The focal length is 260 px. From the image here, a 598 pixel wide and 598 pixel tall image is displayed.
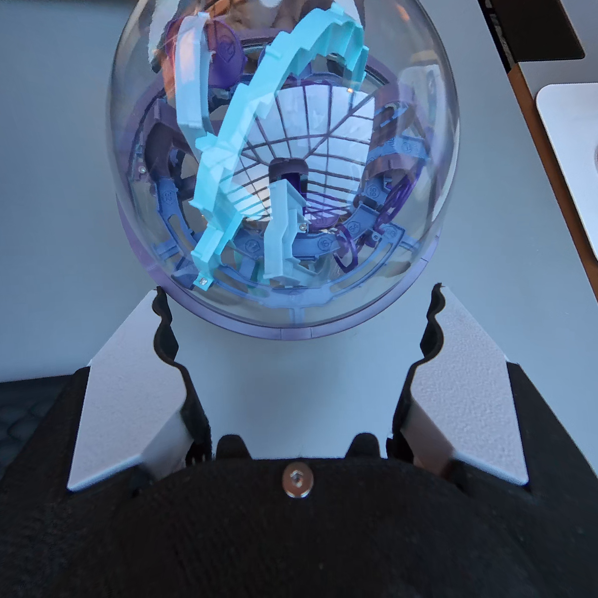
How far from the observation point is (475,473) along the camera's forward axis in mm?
55

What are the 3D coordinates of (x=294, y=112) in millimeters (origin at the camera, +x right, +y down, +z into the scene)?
(-1, -64, 89)

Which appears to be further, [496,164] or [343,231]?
[496,164]

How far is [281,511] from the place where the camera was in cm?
4.6

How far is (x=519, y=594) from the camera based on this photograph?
0.124 feet

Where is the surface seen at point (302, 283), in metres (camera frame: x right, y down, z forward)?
(0.002, -0.006, 0.107)

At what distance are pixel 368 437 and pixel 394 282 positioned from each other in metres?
0.074

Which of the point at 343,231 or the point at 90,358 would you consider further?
the point at 90,358

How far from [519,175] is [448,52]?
164 mm

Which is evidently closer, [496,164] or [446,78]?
[446,78]

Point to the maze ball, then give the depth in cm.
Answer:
(280, 154), 9.3 cm

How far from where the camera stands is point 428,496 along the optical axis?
48 millimetres

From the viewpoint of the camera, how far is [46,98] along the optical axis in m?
0.239

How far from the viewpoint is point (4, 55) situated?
243 millimetres

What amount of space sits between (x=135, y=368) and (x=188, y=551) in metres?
0.052

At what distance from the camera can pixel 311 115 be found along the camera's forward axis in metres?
0.091

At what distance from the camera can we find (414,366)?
0.260ft

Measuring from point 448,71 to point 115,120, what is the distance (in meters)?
0.134
